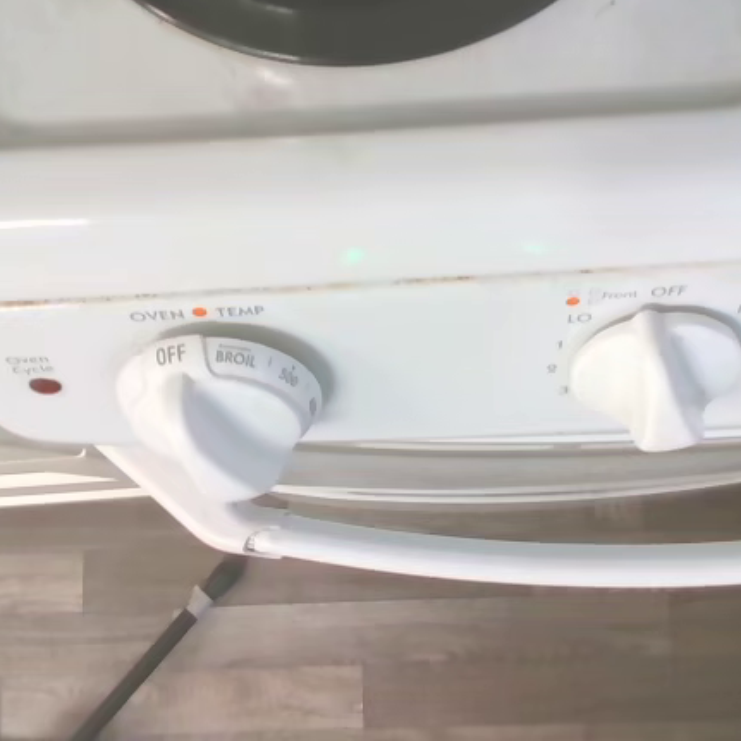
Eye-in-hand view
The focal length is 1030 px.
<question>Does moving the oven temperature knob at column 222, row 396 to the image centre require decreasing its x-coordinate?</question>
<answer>No</answer>
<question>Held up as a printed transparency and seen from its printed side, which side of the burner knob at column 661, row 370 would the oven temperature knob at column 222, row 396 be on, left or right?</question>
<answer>Left</answer>
